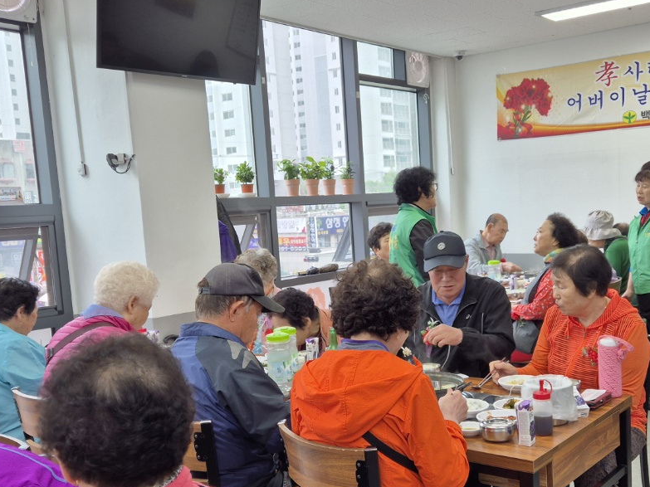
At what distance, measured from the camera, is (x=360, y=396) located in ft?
5.82

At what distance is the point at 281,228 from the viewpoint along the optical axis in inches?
234

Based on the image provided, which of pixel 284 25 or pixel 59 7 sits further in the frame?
pixel 284 25

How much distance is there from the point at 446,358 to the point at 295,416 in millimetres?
1232

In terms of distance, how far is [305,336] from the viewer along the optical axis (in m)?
3.30

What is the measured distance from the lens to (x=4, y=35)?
4.57m

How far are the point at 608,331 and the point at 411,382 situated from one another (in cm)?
104

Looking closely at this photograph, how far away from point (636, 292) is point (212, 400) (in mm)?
3807

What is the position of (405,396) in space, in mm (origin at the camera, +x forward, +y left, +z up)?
(1768, -200, -380)

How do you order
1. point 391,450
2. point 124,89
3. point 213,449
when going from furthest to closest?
1. point 124,89
2. point 213,449
3. point 391,450

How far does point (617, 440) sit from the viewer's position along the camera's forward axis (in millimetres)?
2354

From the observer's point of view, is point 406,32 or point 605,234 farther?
point 406,32

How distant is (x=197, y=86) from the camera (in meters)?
4.60

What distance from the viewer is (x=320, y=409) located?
1850mm

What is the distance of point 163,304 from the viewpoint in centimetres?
436

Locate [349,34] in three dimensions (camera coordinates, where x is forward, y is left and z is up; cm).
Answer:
(622, -21, 172)

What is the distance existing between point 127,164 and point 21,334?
149 cm

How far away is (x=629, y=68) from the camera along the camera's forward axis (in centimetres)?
639

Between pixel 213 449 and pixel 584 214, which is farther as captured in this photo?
pixel 584 214

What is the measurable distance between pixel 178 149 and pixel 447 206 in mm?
3797

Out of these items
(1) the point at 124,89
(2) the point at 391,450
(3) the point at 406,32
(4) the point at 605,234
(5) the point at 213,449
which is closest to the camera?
(2) the point at 391,450

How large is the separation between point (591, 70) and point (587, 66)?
0.05m

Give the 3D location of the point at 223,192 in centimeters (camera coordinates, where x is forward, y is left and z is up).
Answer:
(539, 73, 36)
